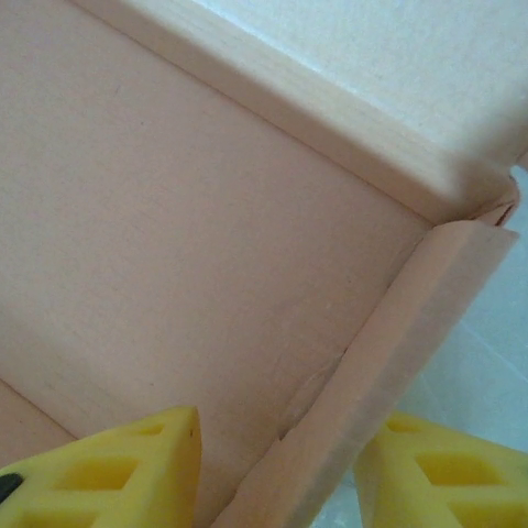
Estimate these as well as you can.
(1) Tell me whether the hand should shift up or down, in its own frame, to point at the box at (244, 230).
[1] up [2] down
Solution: 1
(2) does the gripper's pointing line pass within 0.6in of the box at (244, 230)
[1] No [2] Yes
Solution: 1
